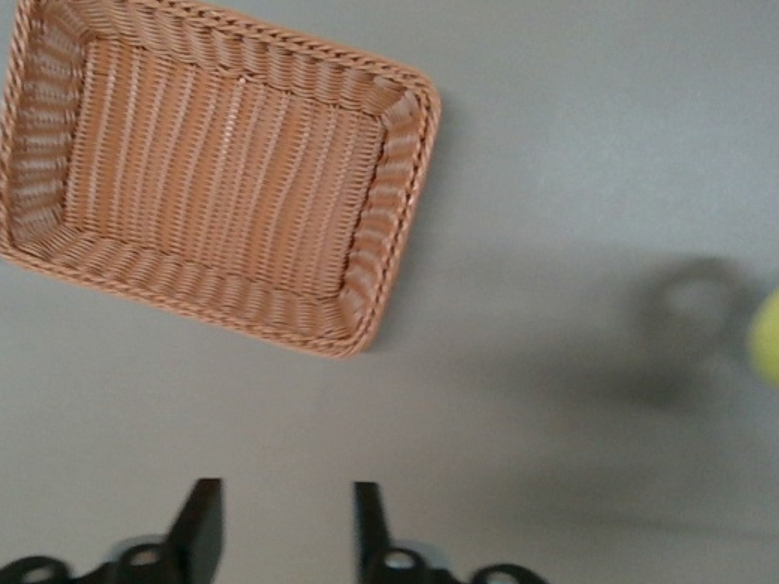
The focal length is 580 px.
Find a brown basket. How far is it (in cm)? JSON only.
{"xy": [213, 165], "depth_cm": 52.9}
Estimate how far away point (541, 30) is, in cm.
49.8
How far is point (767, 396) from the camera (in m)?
0.56
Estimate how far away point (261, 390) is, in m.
0.58
